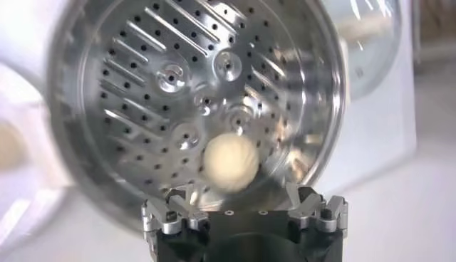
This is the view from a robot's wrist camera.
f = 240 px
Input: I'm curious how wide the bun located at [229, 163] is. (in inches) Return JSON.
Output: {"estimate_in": 2.7}
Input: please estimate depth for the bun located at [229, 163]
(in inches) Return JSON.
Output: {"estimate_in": 11.1}
